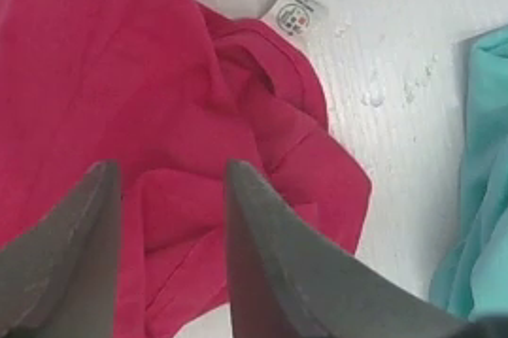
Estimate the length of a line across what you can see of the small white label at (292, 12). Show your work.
Actual span ≈ 2.4 cm
Edges: (277, 2), (316, 29)
Span in the image = √((316 − 277)² + (29 − 2)²) = 47 px
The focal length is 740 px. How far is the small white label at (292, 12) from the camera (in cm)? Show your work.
Distance from the camera = focal length × actual span ÷ span in the image = 740 × 2.4 ÷ 47 = 37.8 cm
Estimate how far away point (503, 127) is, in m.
0.351
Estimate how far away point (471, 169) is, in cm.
36.3
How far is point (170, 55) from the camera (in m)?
0.346
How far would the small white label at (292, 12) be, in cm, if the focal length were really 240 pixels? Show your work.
Distance from the camera = focal length × actual span ÷ span in the image = 240 × 2.4 ÷ 47 = 12.3 cm
